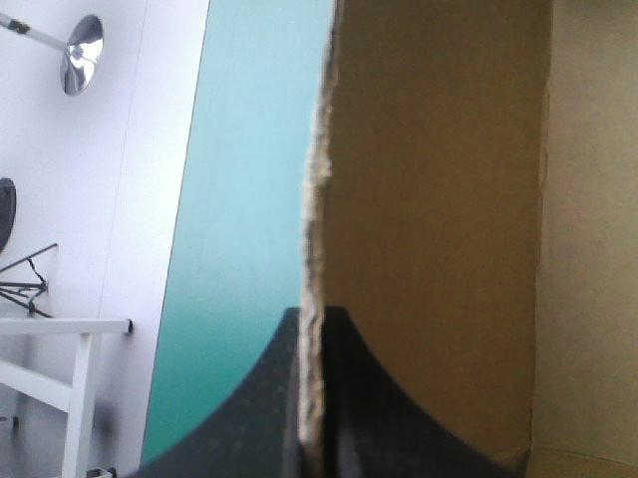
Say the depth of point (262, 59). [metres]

approx. 0.498 metres

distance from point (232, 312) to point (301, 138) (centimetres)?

approx. 17.6 centimetres

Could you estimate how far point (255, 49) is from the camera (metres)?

approx. 0.507 metres

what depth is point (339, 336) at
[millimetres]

approx. 100 millimetres

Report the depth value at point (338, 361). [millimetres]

approx. 90 millimetres

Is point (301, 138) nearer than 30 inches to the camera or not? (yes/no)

yes

